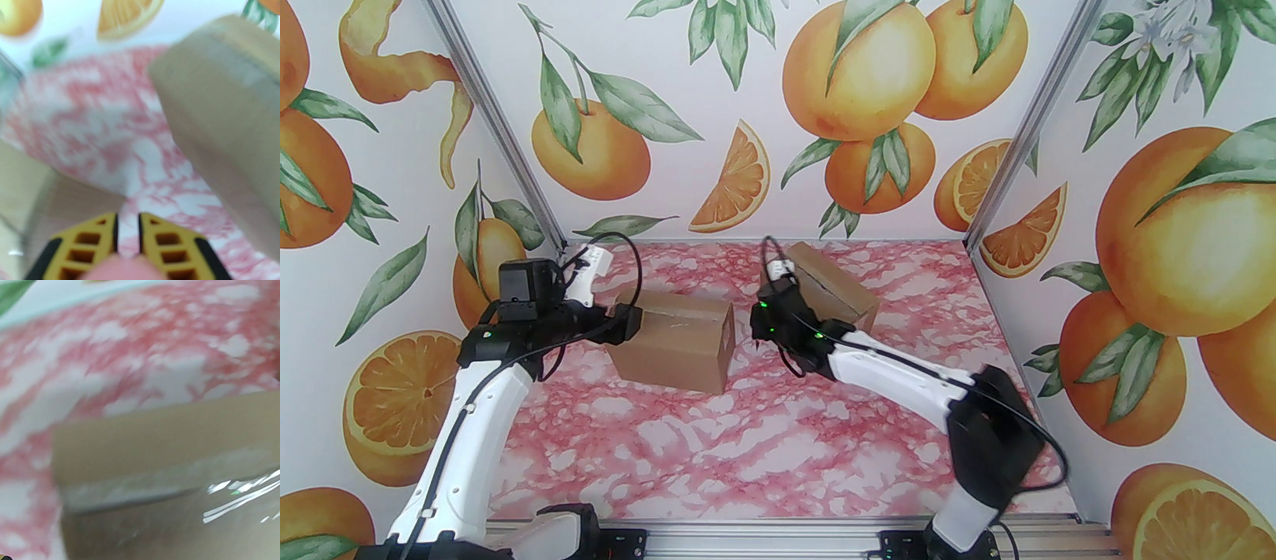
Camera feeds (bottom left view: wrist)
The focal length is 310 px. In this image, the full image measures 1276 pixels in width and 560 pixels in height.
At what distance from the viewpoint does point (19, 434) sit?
1.271ft

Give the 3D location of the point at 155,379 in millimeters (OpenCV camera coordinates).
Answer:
(20, -54, 421)

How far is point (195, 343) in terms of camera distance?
449 mm

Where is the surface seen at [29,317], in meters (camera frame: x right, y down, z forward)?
(-0.190, -0.175, 0.492)

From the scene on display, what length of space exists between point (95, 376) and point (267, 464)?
291 millimetres

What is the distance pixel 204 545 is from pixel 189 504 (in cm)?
2.6

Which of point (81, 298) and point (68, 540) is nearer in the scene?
point (68, 540)

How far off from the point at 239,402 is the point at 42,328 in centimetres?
36.3

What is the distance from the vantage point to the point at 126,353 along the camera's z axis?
0.44 meters

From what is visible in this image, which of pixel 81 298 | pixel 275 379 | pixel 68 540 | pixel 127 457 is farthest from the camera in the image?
pixel 81 298

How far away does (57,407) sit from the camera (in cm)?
40.4

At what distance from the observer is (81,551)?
0.17m

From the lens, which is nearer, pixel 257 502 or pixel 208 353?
pixel 257 502

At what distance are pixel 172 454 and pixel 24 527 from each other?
0.24 m

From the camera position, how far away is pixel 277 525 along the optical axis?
0.17m

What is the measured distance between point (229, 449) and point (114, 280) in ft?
1.39

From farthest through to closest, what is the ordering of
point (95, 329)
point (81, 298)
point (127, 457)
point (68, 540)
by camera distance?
point (81, 298)
point (95, 329)
point (127, 457)
point (68, 540)

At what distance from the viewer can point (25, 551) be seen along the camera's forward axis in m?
0.32

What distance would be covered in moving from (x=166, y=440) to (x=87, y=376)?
9.94 inches

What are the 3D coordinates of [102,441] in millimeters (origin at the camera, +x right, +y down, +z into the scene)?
(-25, 14, 204)

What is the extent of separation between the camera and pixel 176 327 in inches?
18.23

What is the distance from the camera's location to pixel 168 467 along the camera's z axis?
0.612 feet

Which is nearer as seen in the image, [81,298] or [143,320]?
[143,320]
